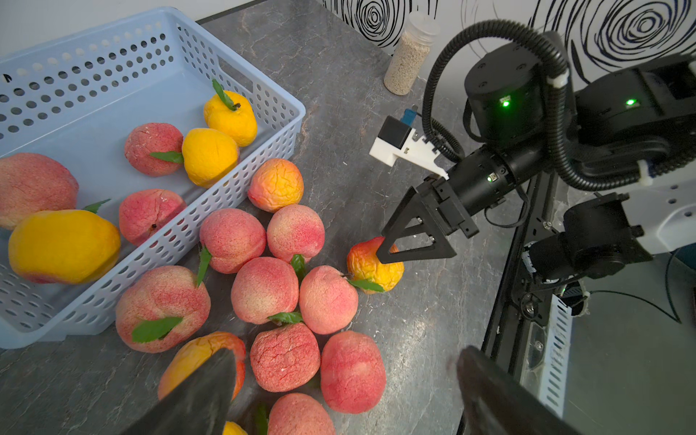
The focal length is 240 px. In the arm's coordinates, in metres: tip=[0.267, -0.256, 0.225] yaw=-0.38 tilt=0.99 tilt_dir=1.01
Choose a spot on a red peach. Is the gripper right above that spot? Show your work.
Red peach: at (233, 233)
Going straight down, the gripper lands at: (300, 358)
Offset right in the image ≈ -0.082 m
Offset up in the image ≈ 0.109 m
Image right, in the arm's axes = (cos(yaw), sin(yaw)) = (cos(-0.38), sin(-0.38)) = (0.929, -0.371)
Image up, in the arm's axes = (-sin(yaw), cos(yaw)) = (0.371, 0.929)
Move = offset right × image right + offset up × image up = -0.082 × (0.929, -0.371) + 0.109 × (0.371, 0.929) = (-0.036, 0.132) m
Target = tip + move = (0.267, -0.256) + (-0.036, 0.132) = (0.231, -0.124) m
Distance to move = √((-0.036)² + 0.132²) = 0.137 m
Lined up (within 0.02 m)? 0.137 ≥ 0.02, so no
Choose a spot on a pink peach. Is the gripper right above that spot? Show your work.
Pink peach: at (264, 295)
Going straight down, the gripper lands at: (300, 358)
Offset right in the image ≈ -0.041 m
Offset up in the image ≈ 0.051 m
Image right, in the arm's axes = (cos(yaw), sin(yaw)) = (cos(-0.38), sin(-0.38)) = (0.929, -0.371)
Image up, in the arm's axes = (-sin(yaw), cos(yaw)) = (0.371, 0.929)
Move = offset right × image right + offset up × image up = -0.041 × (0.929, -0.371) + 0.051 × (0.371, 0.929) = (-0.019, 0.063) m
Target = tip + move = (0.267, -0.256) + (-0.019, 0.063) = (0.248, -0.193) m
Distance to move = √((-0.019)² + 0.063²) = 0.066 m
Lined up (within 0.02 m)? 0.066 ≥ 0.02, so no
